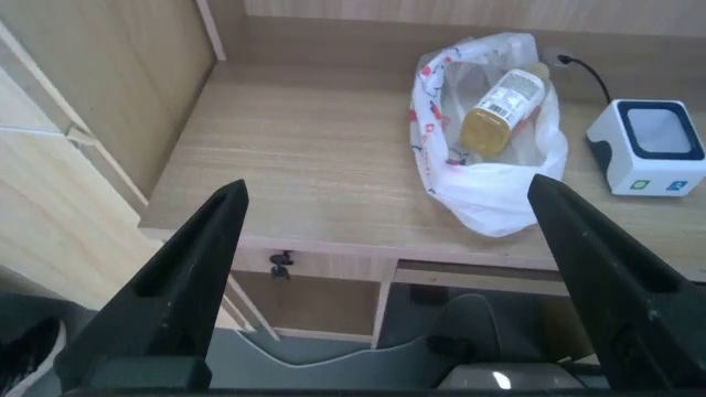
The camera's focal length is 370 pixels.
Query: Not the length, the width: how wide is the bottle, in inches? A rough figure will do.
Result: Approximately 2 in.
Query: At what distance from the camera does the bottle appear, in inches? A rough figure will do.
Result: Approximately 19 in.
